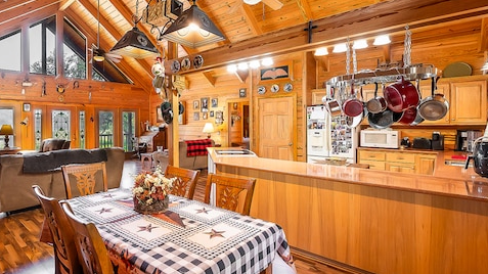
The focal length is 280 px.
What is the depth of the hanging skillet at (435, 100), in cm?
253.1
